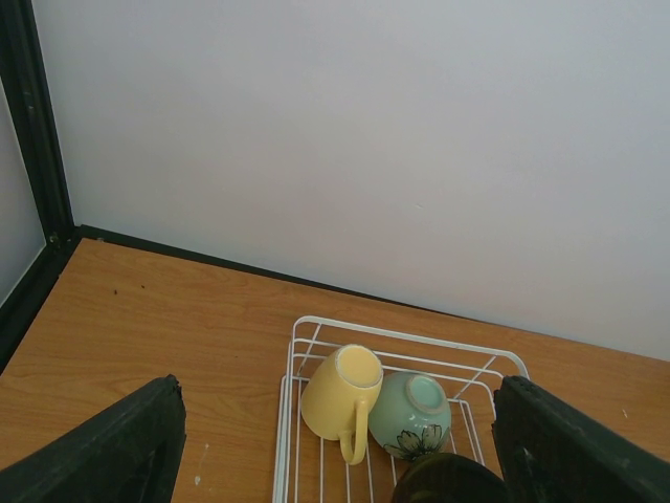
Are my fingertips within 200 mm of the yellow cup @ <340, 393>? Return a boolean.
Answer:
false
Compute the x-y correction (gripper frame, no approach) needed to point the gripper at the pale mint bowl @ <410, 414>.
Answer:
right: 90 mm and down: 310 mm
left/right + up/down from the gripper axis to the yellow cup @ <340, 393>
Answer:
right: 5 mm and down: 249 mm
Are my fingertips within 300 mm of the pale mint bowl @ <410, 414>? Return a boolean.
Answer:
false
